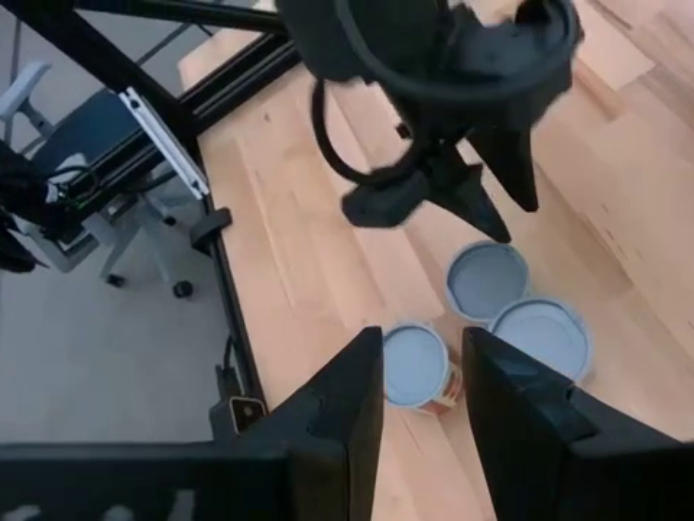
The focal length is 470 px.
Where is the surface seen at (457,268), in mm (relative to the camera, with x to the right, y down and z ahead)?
(86, 6, 359)

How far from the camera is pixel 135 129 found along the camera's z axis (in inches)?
28.29

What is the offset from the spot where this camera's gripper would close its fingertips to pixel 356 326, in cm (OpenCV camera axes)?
(-1.0, 4.3, 33.6)

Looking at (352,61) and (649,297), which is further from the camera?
(649,297)

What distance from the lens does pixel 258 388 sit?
46.9cm

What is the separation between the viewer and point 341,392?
0.235 ft

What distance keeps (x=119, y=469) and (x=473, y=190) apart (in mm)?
270

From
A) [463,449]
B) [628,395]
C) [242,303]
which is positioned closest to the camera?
[628,395]

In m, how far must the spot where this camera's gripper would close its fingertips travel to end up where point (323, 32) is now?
0.140

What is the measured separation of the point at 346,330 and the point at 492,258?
0.163 m

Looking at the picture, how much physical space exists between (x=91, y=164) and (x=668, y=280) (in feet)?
2.501

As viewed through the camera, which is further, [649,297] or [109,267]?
[109,267]

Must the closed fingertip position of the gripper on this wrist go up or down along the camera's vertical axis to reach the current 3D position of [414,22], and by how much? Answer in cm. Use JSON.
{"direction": "up", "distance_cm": 13.5}

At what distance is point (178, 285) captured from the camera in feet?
5.921

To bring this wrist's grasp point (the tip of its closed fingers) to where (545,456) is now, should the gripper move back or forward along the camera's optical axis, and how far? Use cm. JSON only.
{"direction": "back", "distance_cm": 4.4}

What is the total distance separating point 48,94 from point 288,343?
314.9 centimetres

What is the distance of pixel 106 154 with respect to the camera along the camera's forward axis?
731 mm

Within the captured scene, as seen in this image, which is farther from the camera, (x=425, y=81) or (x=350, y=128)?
(x=350, y=128)

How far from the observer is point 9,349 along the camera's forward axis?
86.66 inches

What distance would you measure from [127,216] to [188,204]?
0.251 metres

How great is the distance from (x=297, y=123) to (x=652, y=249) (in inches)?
16.53

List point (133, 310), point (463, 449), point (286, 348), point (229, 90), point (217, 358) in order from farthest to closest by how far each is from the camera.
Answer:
point (133, 310)
point (217, 358)
point (229, 90)
point (286, 348)
point (463, 449)

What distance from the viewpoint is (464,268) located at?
14.04 inches

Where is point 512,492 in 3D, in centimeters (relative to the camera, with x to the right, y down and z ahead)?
(2.8, 3.9, 7.6)

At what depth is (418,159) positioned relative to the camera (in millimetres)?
259

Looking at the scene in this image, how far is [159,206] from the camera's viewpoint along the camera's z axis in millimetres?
1809

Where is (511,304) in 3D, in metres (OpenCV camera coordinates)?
(0.108, 0.029, 0.300)
